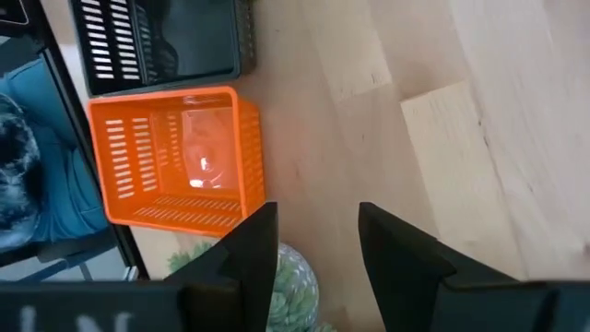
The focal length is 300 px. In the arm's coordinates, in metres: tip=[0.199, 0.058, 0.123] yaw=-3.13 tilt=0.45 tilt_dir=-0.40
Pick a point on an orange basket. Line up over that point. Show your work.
Orange basket: pixel (177, 142)
Where the gripper would land: (378, 162)
Offset right in the picture: about -0.194 m
Offset up in the picture: about 0.007 m
Picture right, in the arm's axes = (cos(yaw), sin(yaw)) = (cos(-3.13), sin(-3.13)) = (-1.000, -0.012)
Picture up, in the arm's axes = (-sin(yaw), cos(yaw)) = (0.012, -1.000)
Move = offset right * picture right + offset up * picture up = -0.194 * (-1.000, -0.012) + 0.007 * (0.012, -1.000) = (0.194, -0.005) m
New position = tip + move = (0.199, 0.058) + (0.194, -0.005) = (0.393, 0.053) m
Distance to move = sqrt(0.194^2 + (-0.005)^2) = 0.194 m
Lined up before moving (within 0.02 m)? 0.194 >= 0.02, so no
